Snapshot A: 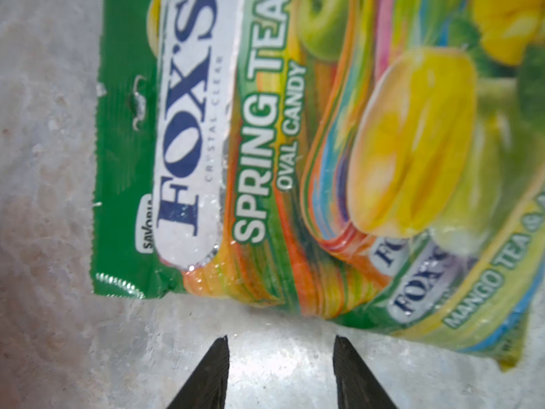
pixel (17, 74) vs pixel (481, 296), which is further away Pixel (17, 74)
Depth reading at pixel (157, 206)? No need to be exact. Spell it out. Eighty-seven millimetres
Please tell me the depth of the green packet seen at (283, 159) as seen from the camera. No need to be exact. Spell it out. Seventy-eight millimetres
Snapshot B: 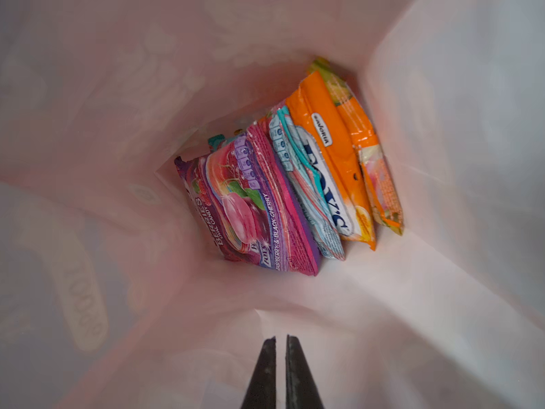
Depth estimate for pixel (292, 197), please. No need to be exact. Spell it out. One hundred seventy-seven millimetres
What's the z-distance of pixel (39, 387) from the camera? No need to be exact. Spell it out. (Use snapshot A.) One hundred thirty-five millimetres
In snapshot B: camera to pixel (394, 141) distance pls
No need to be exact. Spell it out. One hundred thirty-nine millimetres
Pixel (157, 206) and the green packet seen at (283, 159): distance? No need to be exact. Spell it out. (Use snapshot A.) Forty-nine millimetres
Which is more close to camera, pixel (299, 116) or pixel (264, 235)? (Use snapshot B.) Pixel (299, 116)
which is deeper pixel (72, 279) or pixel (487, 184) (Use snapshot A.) Pixel (72, 279)
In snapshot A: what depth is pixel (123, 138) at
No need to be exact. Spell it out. Ninety millimetres
